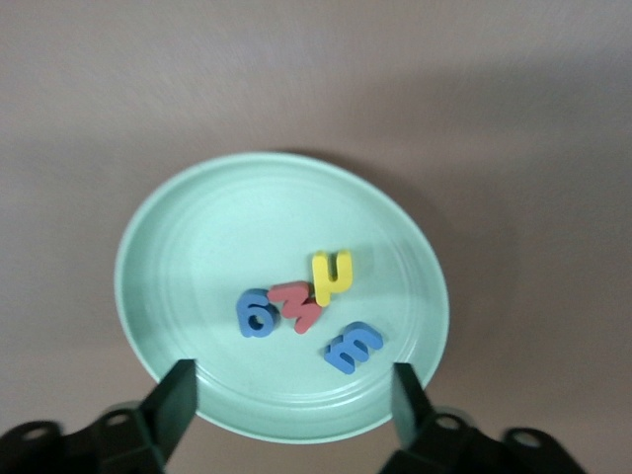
I'm wondering how far the surface at (456,353) is from the surface at (20,138). Tell me briefly.
Estimated: 306 mm.
I'm wondering how far the surface at (374,158) is from the surface at (213,183). Tell me briefly.
Estimated: 91 mm.
I'm wondering how far the surface at (276,342) is from the surface at (357,139). Tell me briefly.
Estimated: 144 mm.
Tell me if the surface at (484,371) is beyond 480 mm from the camera. (yes/no)
no
what depth is the surface at (213,183) at
Tell me briefly.
216 mm or so.
Where along the depth axis is the surface at (276,342), counting from the camera? Tell me briefly.
Estimated at 262 mm.
Report the depth value at the surface at (374,158). Tell me briefly.
212 mm or so.
Tell me if the surface at (357,139) is nearer to the camera than 400 mm. (yes/no)
yes
